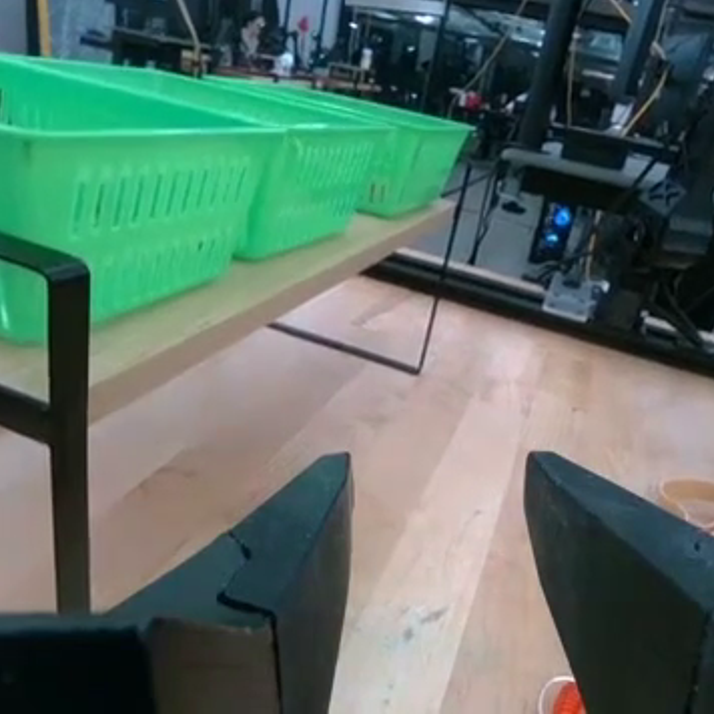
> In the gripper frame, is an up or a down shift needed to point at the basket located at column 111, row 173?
It's up.
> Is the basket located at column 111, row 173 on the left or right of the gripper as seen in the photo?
Pretty sure it's left.
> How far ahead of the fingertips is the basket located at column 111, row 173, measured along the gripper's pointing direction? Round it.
About 7 cm along the axis.
